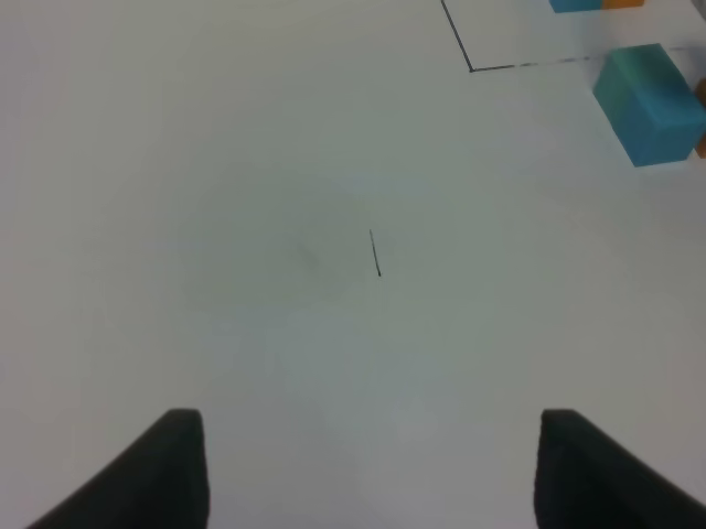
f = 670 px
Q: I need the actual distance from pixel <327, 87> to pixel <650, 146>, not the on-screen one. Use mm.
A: approximately 219mm
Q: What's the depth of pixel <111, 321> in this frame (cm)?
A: approximately 37.7cm
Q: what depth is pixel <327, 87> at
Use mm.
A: approximately 481mm
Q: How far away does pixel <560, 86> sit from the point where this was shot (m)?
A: approximately 0.485m
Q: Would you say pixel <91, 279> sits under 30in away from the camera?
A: yes
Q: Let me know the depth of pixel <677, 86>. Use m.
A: approximately 0.433m
